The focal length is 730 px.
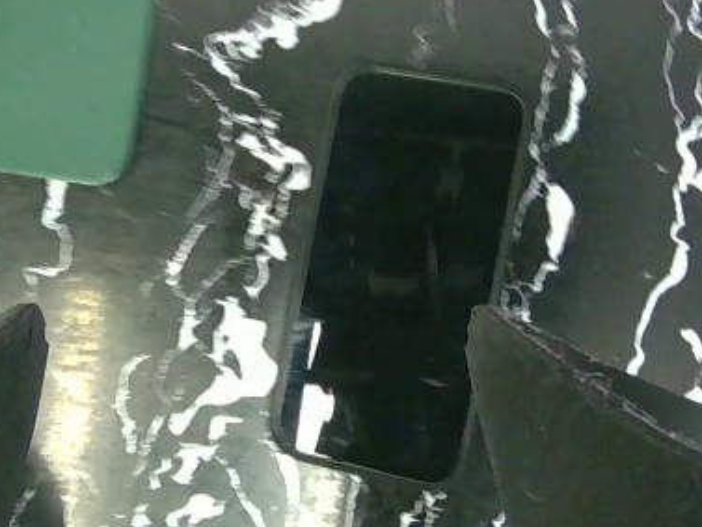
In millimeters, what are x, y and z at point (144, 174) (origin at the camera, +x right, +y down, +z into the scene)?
(-84, -36, 288)

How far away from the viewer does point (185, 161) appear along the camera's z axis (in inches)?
11.29

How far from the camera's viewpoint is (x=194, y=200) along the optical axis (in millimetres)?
287

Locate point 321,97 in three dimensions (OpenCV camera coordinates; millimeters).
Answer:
(-12, -65, 283)

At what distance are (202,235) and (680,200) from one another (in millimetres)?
178

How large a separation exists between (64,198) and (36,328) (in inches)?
6.56

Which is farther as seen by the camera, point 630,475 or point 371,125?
point 371,125

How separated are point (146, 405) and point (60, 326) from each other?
48 millimetres

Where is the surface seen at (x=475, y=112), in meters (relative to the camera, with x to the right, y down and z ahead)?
(0.046, -0.056, 0.276)

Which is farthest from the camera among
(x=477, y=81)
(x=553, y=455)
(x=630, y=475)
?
(x=477, y=81)

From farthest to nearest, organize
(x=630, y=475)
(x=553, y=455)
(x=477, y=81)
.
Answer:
(x=477, y=81) > (x=553, y=455) > (x=630, y=475)

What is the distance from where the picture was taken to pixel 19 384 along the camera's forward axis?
0.127 metres

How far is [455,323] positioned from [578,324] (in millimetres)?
44

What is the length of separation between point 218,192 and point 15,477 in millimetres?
173

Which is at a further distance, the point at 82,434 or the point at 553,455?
the point at 82,434

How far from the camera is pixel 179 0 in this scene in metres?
0.285

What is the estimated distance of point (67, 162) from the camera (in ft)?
0.945

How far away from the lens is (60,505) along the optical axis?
293 millimetres

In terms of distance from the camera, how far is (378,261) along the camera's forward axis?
0.280 metres

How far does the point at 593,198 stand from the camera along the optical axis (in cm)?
27.7

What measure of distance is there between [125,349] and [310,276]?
0.267 feet

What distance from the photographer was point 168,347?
0.948 ft

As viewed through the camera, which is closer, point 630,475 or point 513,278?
point 630,475
